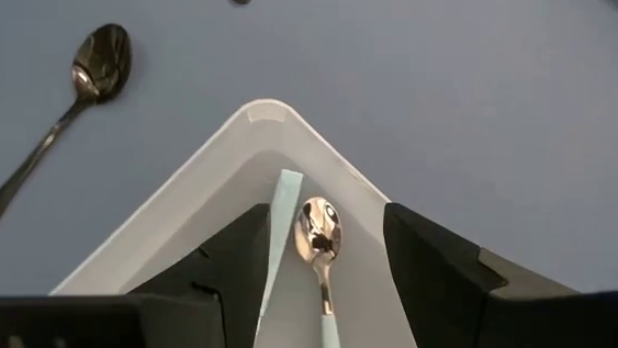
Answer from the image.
What's the fingertip-to-target distance if the target is the dark metal spoon at column 102, row 58?
Options: 43.2 cm | 20.3 cm | 194.3 cm | 91.6 cm
20.3 cm
What's the fingertip-to-target distance if the target is the plain metal spoon at column 317, row 224?
Options: 23.9 cm | 2.3 cm | 5.0 cm | 10.9 cm
10.9 cm
